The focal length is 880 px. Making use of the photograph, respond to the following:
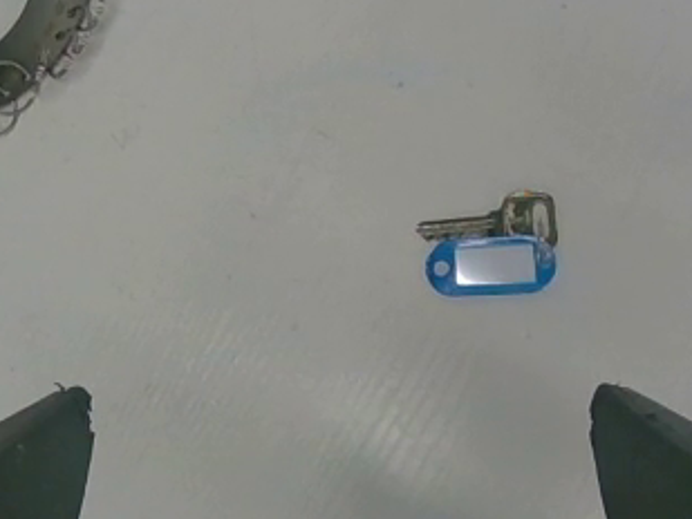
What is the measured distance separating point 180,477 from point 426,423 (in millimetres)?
97

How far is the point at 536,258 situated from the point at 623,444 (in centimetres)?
19.9

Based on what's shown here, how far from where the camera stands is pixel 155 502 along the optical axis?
331 millimetres

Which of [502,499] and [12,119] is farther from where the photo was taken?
[12,119]

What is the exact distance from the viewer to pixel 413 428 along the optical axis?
32.4 cm

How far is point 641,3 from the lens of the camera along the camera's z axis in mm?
350

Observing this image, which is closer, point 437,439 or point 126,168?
point 437,439

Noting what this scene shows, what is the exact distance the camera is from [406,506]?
31.7cm

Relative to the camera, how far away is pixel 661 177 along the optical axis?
13.10 inches

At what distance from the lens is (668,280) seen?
323 millimetres

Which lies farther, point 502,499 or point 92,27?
point 92,27

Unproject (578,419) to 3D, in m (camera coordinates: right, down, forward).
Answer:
(0.085, 0.059, 0.316)

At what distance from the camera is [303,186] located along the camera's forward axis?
1.156ft

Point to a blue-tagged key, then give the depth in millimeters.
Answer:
(491, 258), 333 millimeters

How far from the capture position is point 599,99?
34.3 centimetres

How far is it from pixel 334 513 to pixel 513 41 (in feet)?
0.650

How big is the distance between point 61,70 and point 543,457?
256mm

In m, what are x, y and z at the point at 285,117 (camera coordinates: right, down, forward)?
(-0.025, -0.058, 0.360)
